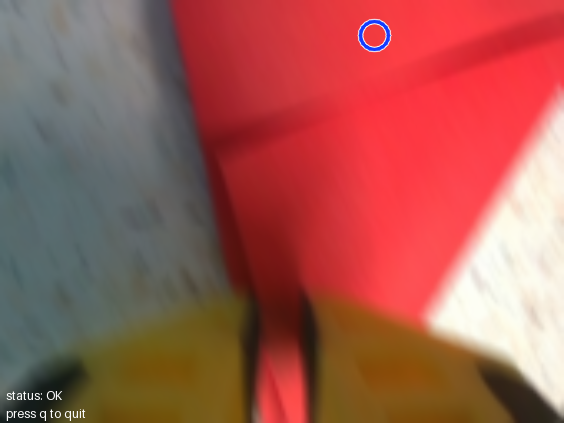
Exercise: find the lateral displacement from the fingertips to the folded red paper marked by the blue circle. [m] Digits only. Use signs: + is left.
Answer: -0.018
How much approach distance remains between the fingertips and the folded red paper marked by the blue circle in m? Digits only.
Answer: 0.024
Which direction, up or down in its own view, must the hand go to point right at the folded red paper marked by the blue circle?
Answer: up
